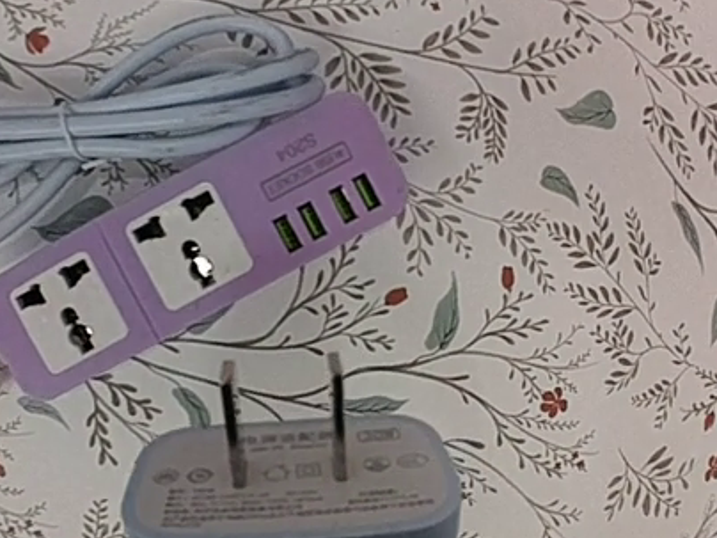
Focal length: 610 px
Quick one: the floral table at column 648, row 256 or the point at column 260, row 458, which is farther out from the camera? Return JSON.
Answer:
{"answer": "floral table at column 648, row 256"}
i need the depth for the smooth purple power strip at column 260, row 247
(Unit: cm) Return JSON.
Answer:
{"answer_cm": 20.4}
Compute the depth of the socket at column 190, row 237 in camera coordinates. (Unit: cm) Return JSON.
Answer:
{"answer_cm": 19.9}
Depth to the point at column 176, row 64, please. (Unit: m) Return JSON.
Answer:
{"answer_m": 0.222}
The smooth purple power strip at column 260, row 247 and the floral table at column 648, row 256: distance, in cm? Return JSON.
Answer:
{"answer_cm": 18.7}
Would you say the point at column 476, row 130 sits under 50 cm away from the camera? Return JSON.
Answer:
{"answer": true}
